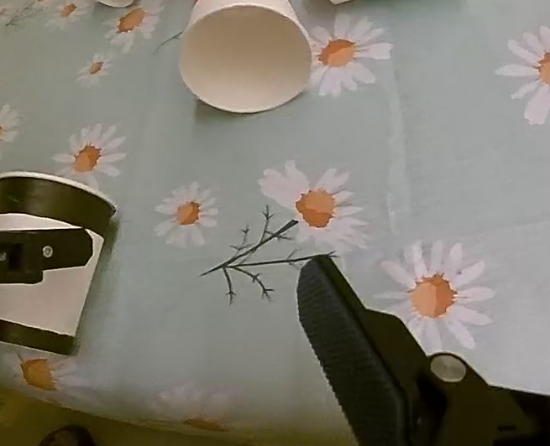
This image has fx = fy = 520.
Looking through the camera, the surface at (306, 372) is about 22.5 centimeters away.
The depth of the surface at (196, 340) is 25.1 centimeters.
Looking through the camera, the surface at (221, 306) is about 25.4 centimeters away.
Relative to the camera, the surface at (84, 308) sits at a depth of 28.3 centimeters.
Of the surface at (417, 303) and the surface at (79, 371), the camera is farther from the surface at (79, 371).
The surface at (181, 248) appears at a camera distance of 27.8 centimeters.
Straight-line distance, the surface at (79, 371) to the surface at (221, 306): 9.0 centimeters.
